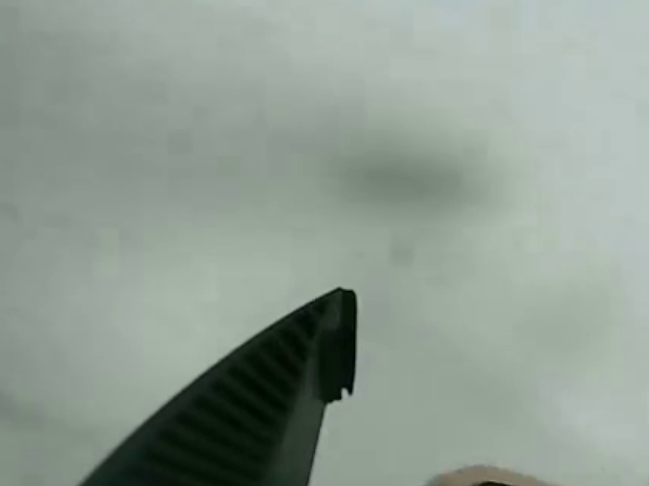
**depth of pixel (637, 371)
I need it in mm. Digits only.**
202

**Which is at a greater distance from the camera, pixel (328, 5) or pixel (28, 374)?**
pixel (28, 374)

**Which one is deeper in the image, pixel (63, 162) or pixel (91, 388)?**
pixel (91, 388)

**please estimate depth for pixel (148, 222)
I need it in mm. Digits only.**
183

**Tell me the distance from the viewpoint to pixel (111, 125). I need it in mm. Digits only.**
165

